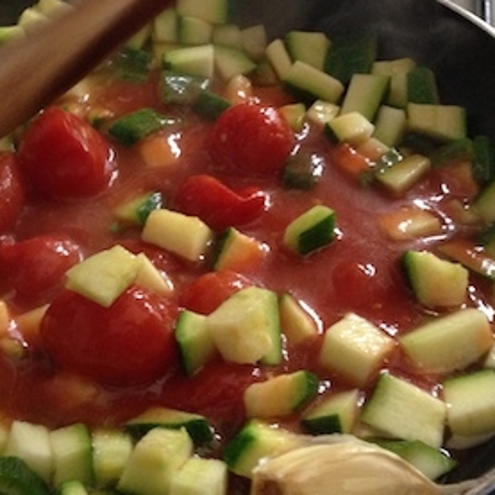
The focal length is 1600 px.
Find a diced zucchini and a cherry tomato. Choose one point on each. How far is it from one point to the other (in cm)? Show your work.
Diced zucchini: pixel (449, 342), depth ≈ 43.1 cm
Cherry tomato: pixel (111, 336), depth ≈ 41.4 cm
Offset across the image ≈ 9.0 cm
Depth offset = 43.1 - 41.4 = 1.7 cm
Distance = sqrt(offset across the image^2 + depth offset^2) = sqrt(9.0^2 + 1.7^2) = 9.2 cm
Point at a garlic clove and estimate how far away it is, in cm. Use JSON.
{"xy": [338, 486], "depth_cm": 37.4}
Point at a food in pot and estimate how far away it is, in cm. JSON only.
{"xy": [168, 293], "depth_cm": 44.2}
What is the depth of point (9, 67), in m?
0.429
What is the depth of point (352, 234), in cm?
46.5
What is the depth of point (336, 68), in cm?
51.4
